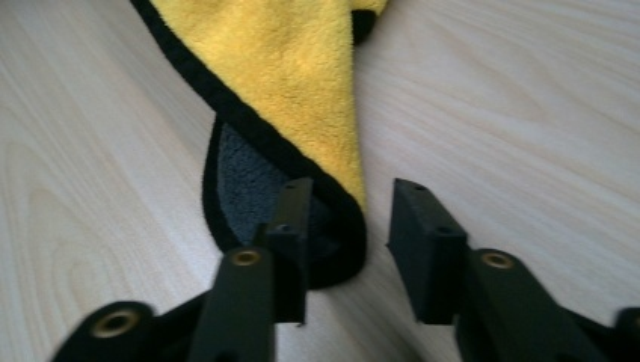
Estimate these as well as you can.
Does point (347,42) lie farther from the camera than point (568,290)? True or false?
True
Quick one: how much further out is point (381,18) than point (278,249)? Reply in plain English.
It's 0.096 m deeper.
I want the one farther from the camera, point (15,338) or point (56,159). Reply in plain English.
Point (56,159) is deeper.
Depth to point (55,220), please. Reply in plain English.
0.141 m from the camera.
